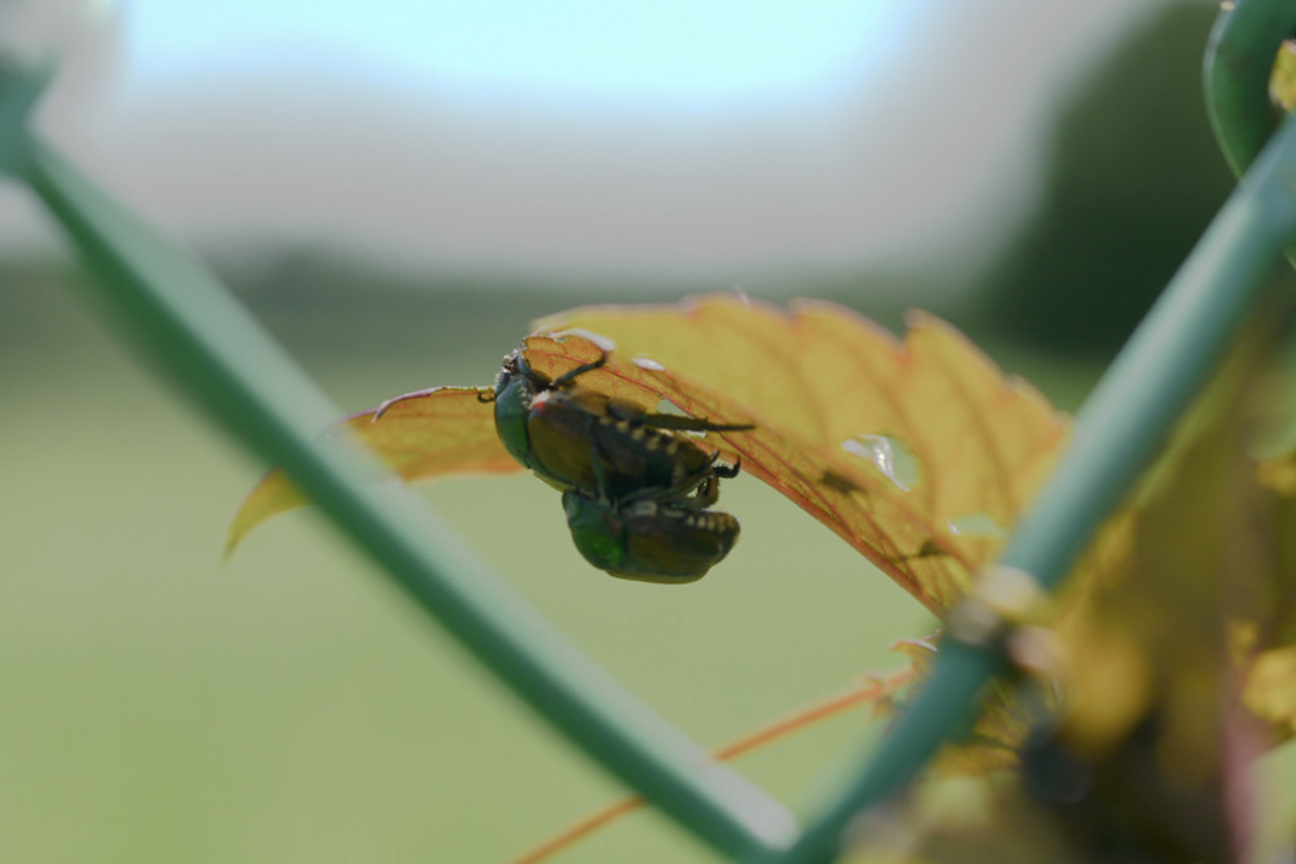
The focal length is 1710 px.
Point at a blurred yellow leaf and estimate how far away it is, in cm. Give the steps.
Location: (401, 445)
Edge pixels: (231, 526), (493, 414)
Span in the image = sqrt((493 - 231)^2 + (526 - 414)^2) = 285 px
Real span ≈ 1.4 cm
Distance from the camera = focal length * real span / span in the image = 1710 * 1.4 / 285 = 8.4 cm
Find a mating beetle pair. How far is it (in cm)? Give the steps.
Location: (618, 474)
Edge pixels: (500, 373), (719, 560)
Span in the image = sqrt((719 - 500)^2 + (560 - 373)^2) = 288 px
Real span ≈ 1.7 cm
Distance from the camera = focal length * real span / span in the image = 1710 * 1.7 / 288 = 10.1 cm
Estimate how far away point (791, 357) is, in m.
0.073
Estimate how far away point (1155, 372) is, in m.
0.057
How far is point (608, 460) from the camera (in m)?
0.096
